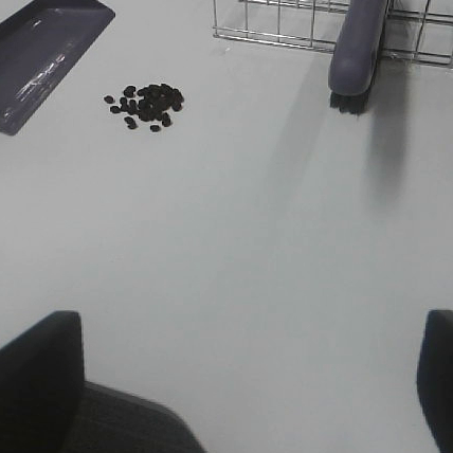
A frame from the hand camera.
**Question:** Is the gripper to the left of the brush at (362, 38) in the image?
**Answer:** Yes

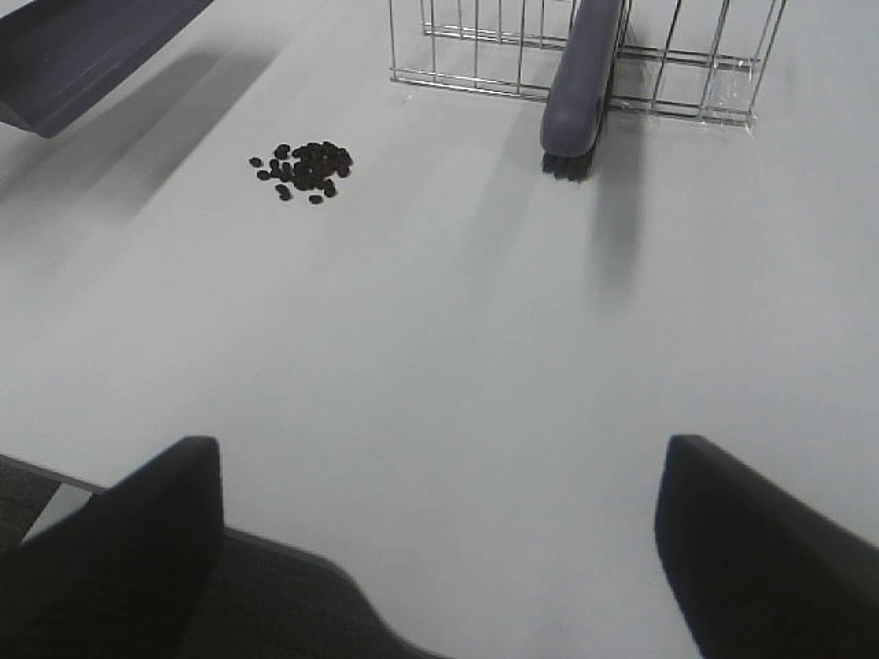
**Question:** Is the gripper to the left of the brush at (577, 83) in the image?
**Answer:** Yes

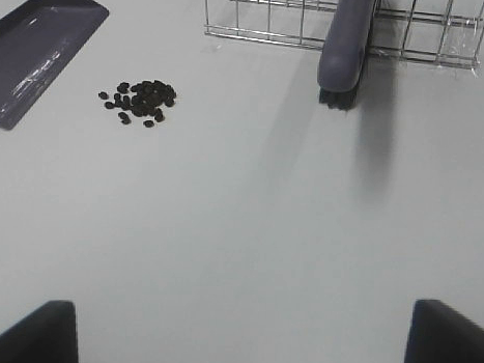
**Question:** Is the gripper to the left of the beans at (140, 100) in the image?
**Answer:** No

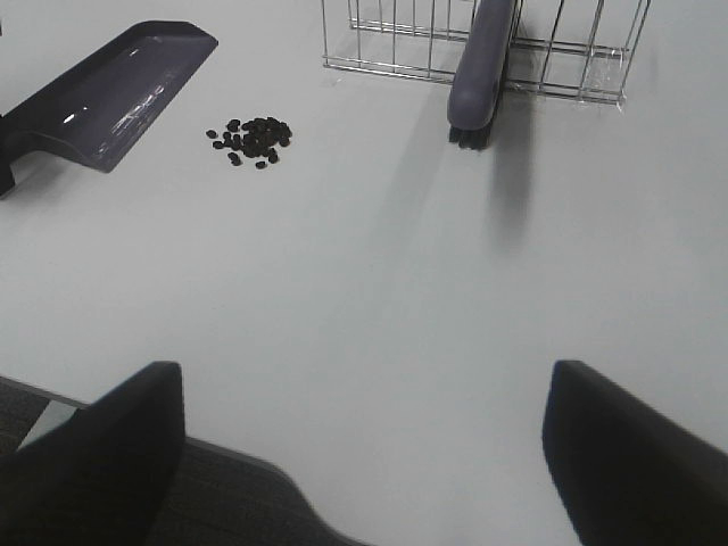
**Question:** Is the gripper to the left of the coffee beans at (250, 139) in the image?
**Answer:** No

